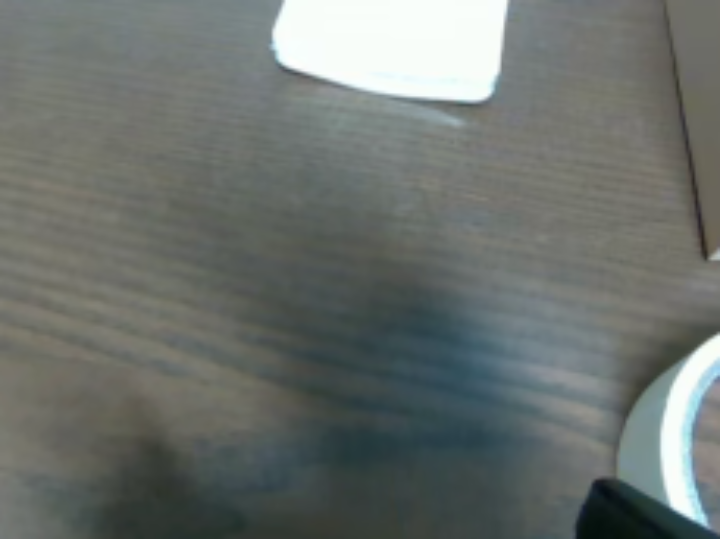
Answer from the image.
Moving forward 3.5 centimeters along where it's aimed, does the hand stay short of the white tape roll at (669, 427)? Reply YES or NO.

YES

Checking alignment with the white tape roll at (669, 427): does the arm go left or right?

right

